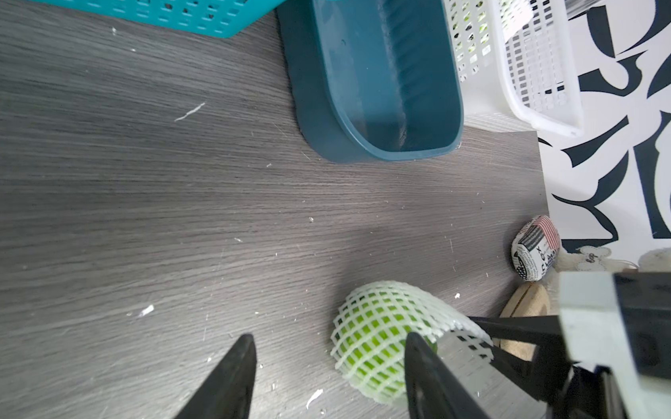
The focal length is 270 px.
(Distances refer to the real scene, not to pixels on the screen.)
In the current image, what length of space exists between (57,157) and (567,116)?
0.546 meters

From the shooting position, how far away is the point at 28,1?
12.7 centimetres

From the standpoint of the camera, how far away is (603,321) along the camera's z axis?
11.5 centimetres

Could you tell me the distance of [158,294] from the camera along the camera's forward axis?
152mm

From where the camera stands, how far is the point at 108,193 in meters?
0.142

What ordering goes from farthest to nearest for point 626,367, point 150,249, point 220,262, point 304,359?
point 304,359, point 220,262, point 150,249, point 626,367

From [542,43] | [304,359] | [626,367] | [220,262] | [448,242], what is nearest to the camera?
[626,367]

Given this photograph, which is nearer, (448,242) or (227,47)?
(227,47)

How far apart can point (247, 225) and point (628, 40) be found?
0.795 metres

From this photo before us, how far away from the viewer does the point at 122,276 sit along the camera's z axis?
5.61 inches

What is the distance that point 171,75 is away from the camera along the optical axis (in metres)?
0.165

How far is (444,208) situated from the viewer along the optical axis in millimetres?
341

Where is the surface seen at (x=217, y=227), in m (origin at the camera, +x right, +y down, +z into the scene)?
(-0.079, 0.011, 0.175)

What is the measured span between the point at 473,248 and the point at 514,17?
32.2cm

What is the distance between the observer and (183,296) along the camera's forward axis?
0.160 metres

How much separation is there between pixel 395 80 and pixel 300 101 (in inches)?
5.69

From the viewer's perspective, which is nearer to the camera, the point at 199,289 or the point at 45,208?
the point at 45,208

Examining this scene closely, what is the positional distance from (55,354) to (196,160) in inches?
4.51

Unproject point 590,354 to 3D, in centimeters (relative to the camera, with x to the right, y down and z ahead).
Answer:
(11.2, 5.9, 12.4)

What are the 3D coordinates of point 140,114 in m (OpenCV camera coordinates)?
(-0.118, -0.054, 0.153)

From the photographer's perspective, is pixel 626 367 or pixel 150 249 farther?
pixel 150 249

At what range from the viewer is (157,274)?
6.00 inches
